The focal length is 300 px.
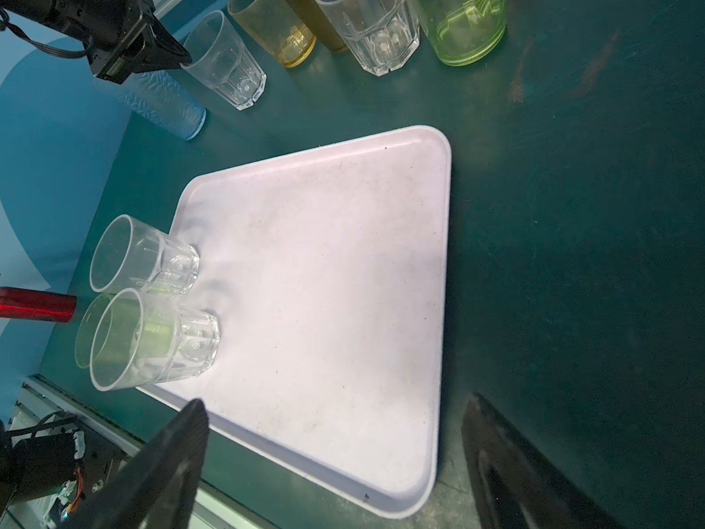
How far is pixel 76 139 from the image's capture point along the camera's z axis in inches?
23.05

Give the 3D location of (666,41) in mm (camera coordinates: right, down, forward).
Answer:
(203, -136, 201)

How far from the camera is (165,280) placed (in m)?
0.34

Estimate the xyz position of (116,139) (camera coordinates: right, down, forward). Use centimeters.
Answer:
(-56.4, -27.8, 64.5)

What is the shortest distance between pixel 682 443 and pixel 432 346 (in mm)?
118

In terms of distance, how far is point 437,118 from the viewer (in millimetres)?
264

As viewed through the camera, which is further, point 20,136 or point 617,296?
point 20,136

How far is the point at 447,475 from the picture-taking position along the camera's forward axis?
201mm

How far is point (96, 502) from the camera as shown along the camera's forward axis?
56mm

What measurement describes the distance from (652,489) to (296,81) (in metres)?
0.45

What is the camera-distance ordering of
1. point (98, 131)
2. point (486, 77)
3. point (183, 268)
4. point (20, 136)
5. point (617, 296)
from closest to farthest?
point (617, 296) → point (486, 77) → point (183, 268) → point (20, 136) → point (98, 131)

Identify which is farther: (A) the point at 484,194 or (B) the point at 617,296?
(A) the point at 484,194

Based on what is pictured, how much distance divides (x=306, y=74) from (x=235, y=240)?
0.724 feet

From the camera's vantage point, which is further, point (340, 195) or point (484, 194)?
point (340, 195)

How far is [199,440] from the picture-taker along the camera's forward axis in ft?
0.28

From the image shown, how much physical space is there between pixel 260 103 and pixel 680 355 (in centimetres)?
46.0

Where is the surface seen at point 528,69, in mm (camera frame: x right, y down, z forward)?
(138, -145, 238)

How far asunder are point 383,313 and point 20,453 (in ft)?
1.43

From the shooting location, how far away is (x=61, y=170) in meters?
0.57

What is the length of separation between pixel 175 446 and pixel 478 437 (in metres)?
0.08

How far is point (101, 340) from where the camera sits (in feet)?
0.92

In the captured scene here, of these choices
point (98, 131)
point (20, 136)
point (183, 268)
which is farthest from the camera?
point (98, 131)

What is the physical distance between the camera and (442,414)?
0.687 ft
